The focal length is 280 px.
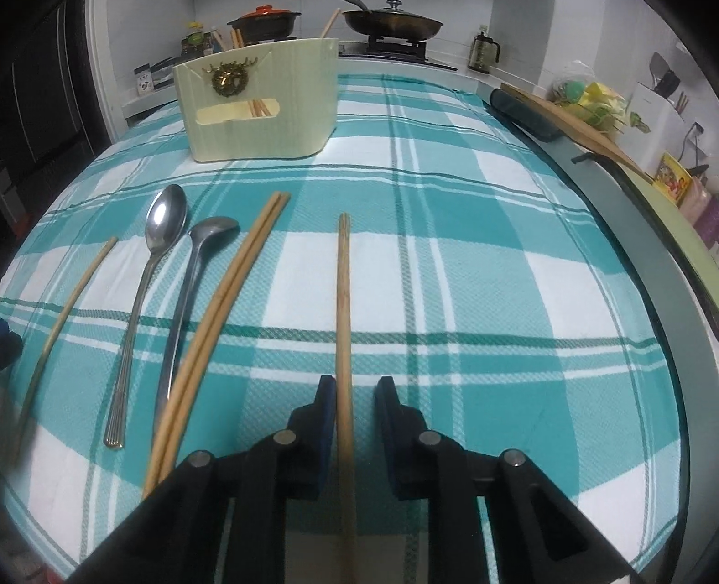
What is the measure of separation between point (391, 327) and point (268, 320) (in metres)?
0.065

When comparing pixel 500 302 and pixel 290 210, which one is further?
pixel 290 210

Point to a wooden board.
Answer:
[577,122]

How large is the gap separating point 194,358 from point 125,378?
52 mm

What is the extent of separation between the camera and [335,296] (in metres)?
0.155

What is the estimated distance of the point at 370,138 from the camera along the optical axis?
0.949 feet

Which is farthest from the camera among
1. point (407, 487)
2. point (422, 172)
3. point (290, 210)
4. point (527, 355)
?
point (422, 172)

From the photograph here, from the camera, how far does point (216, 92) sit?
19.0 centimetres

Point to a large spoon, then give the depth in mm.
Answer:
(164, 222), 169 mm

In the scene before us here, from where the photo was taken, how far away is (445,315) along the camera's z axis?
0.149 meters

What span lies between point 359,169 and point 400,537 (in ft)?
0.872

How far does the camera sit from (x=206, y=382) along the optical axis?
0.119 m

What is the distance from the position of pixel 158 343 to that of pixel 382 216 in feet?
0.558

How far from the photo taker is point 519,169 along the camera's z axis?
0.282m

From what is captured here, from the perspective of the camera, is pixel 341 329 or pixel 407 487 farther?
pixel 341 329

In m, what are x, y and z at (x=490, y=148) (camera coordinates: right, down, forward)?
(0.176, -0.196, 0.311)

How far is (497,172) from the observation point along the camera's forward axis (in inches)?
10.50

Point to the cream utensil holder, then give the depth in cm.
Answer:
(258, 108), 20.8 cm

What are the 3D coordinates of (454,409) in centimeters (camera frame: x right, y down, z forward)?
(4.5, 5.5, 11.8)

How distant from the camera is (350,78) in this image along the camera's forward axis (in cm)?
52.8

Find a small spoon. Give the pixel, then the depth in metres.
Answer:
[212,231], 0.160 metres

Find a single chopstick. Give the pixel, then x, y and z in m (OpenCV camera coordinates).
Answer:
(344, 312), at (-0.008, 0.011, 0.148)
